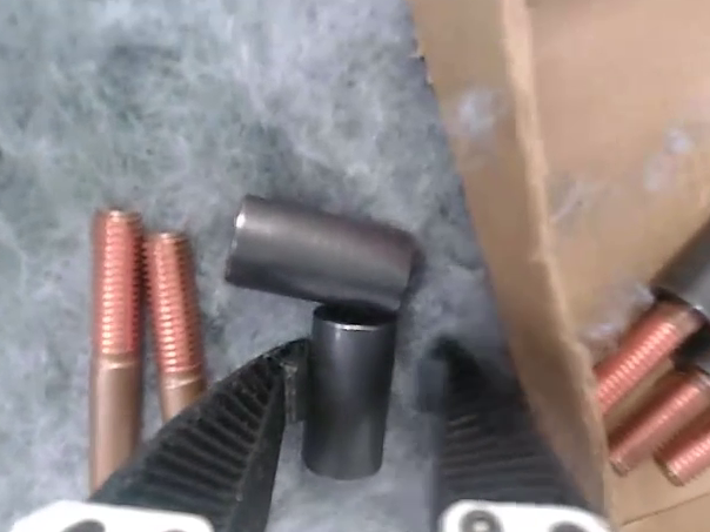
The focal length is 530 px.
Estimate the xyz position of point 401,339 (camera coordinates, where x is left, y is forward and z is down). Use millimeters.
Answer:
(-10, 115, 16)

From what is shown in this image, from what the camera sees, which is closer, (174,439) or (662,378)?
(174,439)

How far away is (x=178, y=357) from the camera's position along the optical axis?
9.7cm

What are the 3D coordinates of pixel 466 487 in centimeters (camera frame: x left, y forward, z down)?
(-1.7, 8.1, 3.4)

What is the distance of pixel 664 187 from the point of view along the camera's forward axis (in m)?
0.118

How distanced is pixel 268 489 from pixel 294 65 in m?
0.080

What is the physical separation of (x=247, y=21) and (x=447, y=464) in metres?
0.086

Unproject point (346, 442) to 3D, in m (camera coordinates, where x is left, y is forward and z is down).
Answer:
(0.002, 0.105, 0.035)

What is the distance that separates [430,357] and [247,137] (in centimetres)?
6.0

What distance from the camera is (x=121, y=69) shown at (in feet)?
0.321

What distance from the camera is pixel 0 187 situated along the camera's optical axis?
98 millimetres

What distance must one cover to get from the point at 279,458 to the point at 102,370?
37 millimetres

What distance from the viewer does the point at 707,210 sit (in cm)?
12.0

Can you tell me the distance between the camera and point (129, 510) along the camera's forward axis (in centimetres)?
7.4

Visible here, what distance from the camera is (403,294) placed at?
0.103m

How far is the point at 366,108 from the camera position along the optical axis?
4.15 inches

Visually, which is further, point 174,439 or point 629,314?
point 629,314

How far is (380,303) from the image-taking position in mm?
103

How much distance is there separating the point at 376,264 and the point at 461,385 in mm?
29
